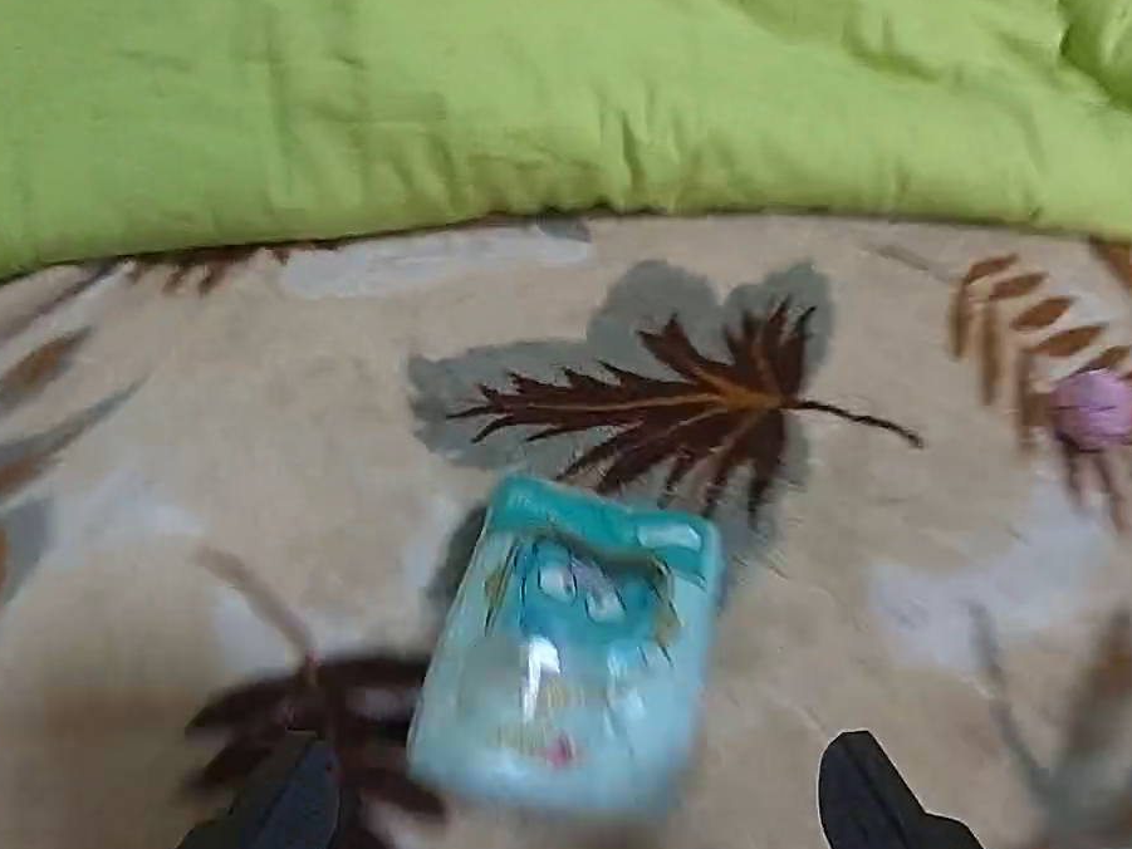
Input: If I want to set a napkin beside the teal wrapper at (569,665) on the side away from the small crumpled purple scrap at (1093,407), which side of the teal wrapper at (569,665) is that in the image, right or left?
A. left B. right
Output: A
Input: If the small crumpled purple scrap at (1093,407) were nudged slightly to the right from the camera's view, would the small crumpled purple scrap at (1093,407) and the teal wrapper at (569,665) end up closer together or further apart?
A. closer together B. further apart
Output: B
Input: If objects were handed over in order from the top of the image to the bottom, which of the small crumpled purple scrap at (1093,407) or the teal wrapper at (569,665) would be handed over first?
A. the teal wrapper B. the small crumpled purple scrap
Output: B
